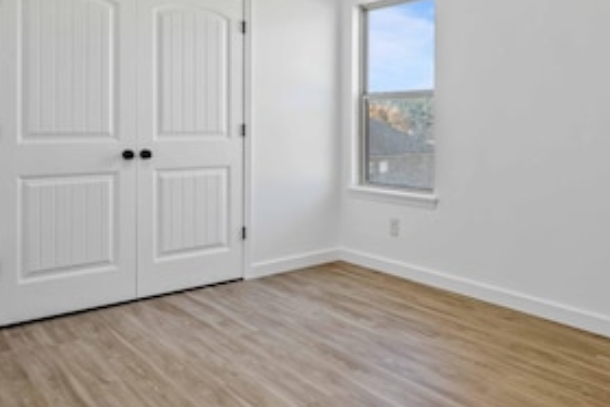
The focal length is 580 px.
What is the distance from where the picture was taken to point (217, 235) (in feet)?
13.5

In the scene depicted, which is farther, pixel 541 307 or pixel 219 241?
pixel 219 241

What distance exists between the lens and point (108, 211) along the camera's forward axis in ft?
12.0

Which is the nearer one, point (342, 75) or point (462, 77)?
point (462, 77)

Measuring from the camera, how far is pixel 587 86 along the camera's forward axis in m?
2.88

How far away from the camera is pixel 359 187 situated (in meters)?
4.49

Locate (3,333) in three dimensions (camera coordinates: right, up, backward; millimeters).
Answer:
(-1541, -645, -3347)

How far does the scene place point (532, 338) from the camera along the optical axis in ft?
9.81

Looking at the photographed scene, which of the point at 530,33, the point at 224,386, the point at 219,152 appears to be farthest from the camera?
the point at 219,152

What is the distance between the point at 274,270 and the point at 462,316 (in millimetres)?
1508

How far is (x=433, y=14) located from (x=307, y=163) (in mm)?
1466

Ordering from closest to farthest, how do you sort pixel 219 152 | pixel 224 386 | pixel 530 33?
pixel 224 386 → pixel 530 33 → pixel 219 152

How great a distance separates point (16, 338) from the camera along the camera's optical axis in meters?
3.28

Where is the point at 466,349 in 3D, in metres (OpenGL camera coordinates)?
(0.80, -0.69, -2.88)

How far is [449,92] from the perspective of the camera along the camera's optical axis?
3646mm

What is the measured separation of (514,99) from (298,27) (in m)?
1.77

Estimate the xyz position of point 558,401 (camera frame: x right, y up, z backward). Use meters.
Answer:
(1.01, -0.77, -2.33)

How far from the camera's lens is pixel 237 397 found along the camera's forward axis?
2511 millimetres

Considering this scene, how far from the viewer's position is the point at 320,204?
458cm

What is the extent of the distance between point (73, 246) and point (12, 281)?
34cm

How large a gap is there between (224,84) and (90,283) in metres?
1.48

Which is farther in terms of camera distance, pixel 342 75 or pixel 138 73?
pixel 342 75

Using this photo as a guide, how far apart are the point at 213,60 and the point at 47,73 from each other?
1.02m
